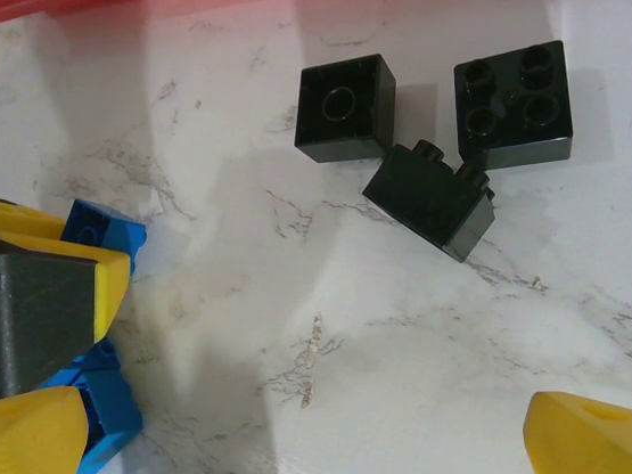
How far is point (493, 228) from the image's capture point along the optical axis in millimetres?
152

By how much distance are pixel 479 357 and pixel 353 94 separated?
9.9 centimetres

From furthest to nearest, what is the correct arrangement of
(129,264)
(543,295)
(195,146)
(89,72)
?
(89,72)
(195,146)
(129,264)
(543,295)

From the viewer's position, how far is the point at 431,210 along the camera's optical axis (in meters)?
0.130

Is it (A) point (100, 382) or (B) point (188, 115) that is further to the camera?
(B) point (188, 115)

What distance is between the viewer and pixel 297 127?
16.6cm

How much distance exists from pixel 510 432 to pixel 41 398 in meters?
0.128

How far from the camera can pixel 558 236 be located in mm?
142

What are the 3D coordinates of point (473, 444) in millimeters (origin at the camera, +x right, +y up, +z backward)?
(50, -66, -142)

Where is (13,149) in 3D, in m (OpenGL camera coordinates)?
(-0.208, 0.060, -0.300)

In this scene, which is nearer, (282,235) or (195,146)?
(282,235)

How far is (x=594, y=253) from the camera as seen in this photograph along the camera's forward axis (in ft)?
0.450

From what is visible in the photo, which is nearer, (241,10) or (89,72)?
(241,10)

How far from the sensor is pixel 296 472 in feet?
0.543

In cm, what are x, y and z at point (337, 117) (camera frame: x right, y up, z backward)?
(0.8, 4.3, -16.2)

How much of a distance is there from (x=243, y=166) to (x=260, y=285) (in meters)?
0.056

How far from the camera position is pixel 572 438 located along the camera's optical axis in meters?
0.079

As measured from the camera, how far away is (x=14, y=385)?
149 millimetres

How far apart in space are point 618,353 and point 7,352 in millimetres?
190

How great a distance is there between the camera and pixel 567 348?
0.444ft

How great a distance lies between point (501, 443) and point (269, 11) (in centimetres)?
20.6

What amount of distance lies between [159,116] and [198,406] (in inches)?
5.86

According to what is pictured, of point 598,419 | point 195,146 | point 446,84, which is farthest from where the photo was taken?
point 195,146
